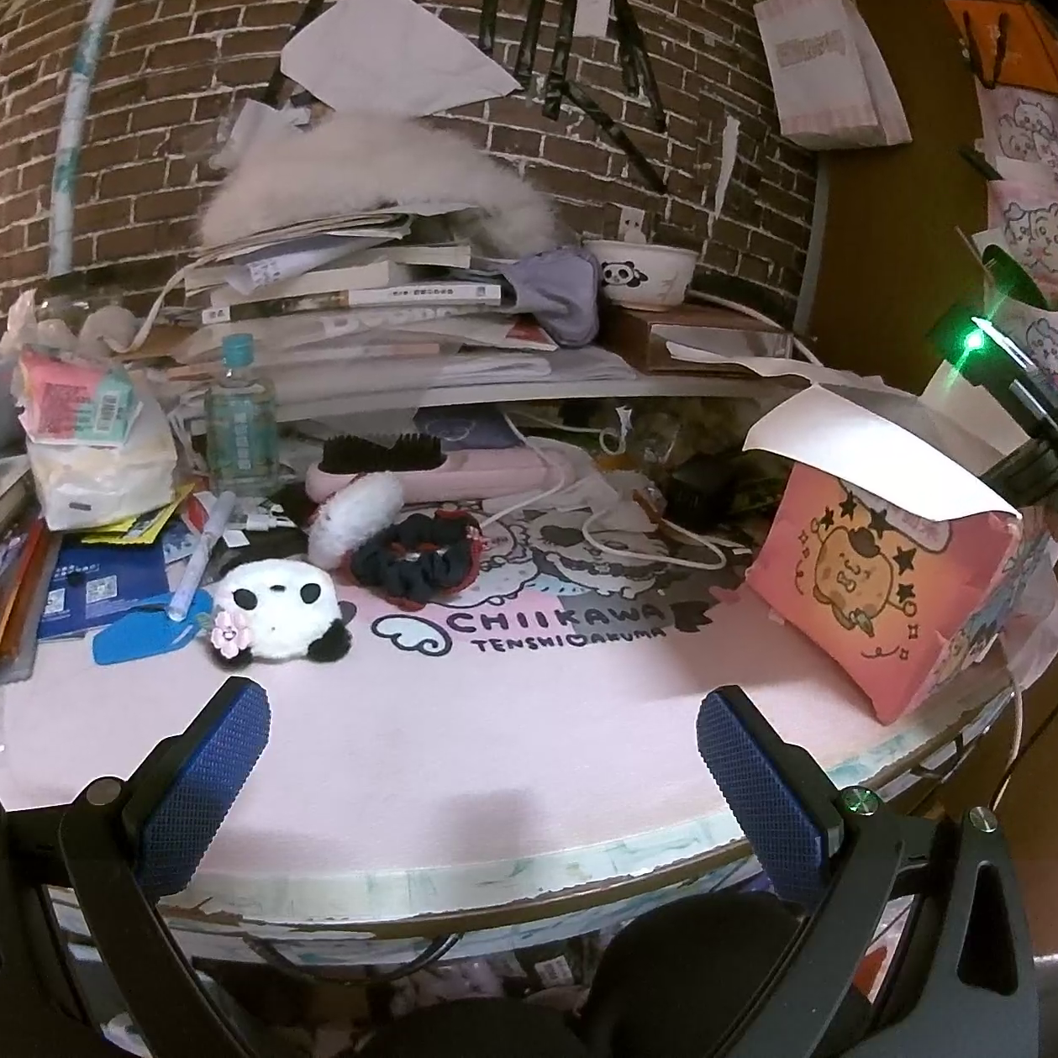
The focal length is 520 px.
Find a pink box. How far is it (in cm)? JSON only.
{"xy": [900, 597], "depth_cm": 20.1}
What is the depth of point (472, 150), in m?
0.450
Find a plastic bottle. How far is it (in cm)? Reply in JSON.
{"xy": [242, 403], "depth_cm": 31.9}
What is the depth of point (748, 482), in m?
0.405
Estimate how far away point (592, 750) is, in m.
0.199
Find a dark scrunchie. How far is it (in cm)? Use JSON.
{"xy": [419, 559], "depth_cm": 26.2}
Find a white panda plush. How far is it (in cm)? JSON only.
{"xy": [270, 608], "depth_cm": 21.0}
